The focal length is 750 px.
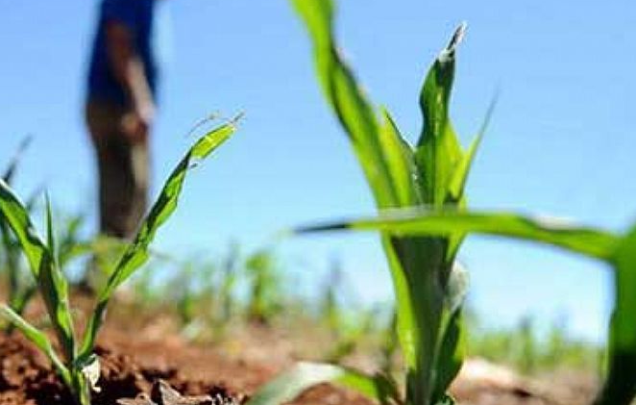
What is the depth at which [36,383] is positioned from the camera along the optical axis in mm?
1443

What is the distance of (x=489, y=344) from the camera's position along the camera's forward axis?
15.8ft

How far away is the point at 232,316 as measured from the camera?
3703mm

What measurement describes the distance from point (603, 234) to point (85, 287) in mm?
3755

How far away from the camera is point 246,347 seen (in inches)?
141

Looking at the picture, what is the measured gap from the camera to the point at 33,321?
2.63 metres

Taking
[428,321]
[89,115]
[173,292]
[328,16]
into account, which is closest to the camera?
[328,16]

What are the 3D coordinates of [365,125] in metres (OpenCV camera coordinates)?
(0.05, -0.08, 0.79)

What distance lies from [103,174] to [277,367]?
2576 millimetres

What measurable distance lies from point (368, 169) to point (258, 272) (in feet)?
10.4

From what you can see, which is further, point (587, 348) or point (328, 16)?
point (587, 348)

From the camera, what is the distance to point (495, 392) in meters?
3.01

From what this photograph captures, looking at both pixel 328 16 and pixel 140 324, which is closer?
pixel 328 16

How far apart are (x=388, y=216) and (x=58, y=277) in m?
0.69

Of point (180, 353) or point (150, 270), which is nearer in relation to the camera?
point (180, 353)

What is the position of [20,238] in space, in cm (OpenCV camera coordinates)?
(-45, 5, 111)

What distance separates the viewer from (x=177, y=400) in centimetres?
111

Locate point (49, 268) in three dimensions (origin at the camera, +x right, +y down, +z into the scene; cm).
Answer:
(-41, 10, 113)

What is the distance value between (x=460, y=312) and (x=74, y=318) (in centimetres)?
241

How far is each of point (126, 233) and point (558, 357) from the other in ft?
9.33

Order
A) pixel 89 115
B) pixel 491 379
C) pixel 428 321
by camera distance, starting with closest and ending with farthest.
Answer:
pixel 428 321, pixel 491 379, pixel 89 115

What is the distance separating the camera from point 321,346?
404 cm

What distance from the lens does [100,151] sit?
15.9 ft
